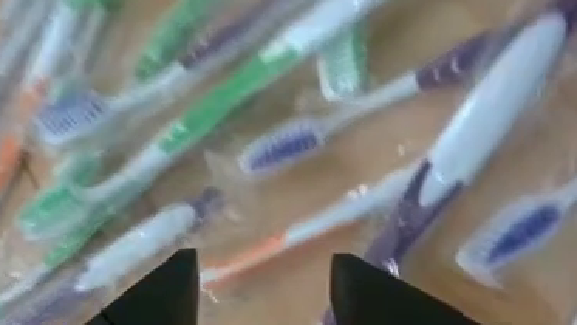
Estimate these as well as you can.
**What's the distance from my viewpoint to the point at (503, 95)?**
About 0.156 m.

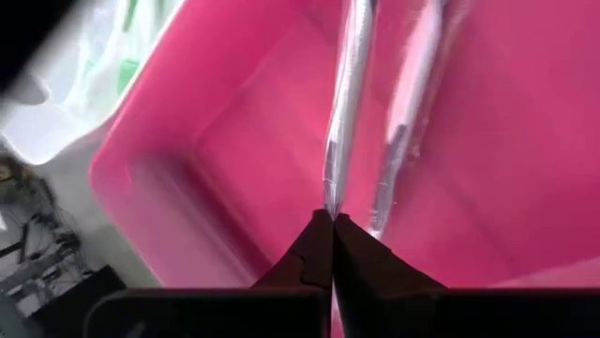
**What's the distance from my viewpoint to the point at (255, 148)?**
About 0.189 m.

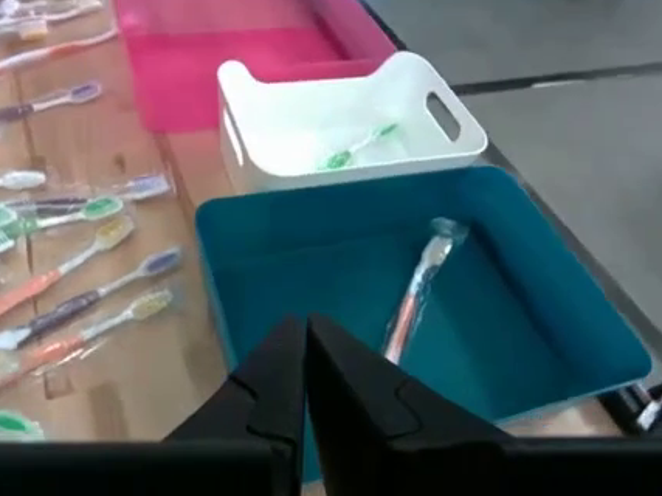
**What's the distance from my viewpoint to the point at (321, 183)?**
About 0.354 m.

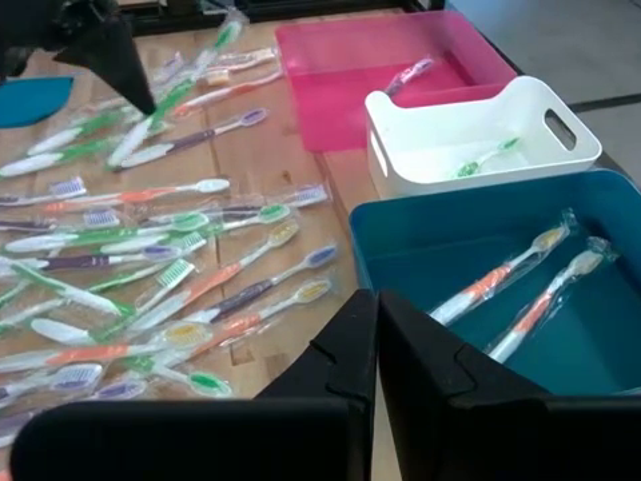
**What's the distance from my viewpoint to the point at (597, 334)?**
About 0.343 m.

